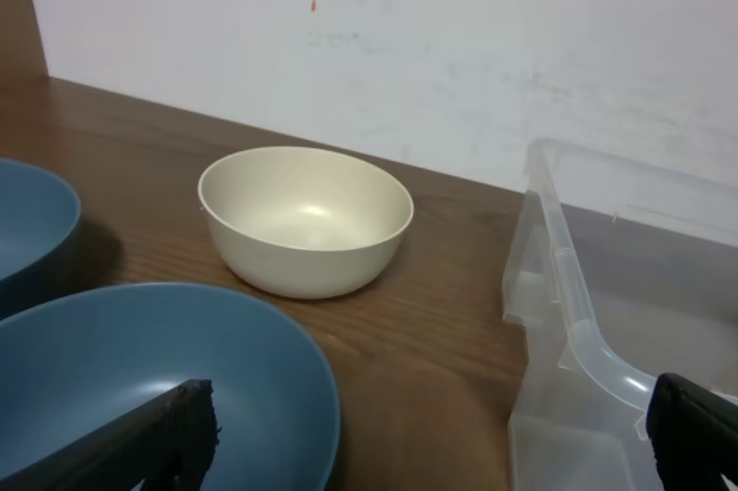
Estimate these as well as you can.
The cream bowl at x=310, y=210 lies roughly 0.365 m from the fingertips.
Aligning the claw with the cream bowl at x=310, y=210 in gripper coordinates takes 0.109 m left and 0.095 m down.
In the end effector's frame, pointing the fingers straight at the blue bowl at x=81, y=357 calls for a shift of 0.182 m left and 0.090 m down.
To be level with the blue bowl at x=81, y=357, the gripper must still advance 0.117 m.
